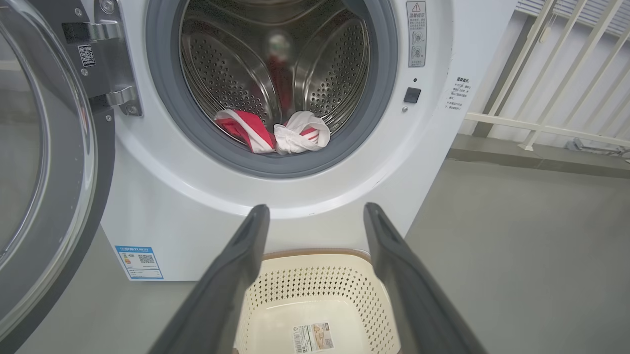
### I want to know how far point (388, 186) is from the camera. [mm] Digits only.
446

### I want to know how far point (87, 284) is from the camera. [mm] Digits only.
528

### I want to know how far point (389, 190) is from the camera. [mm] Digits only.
452

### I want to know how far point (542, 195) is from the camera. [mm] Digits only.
1053

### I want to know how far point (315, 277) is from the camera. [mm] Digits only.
545

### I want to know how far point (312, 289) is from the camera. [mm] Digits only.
555

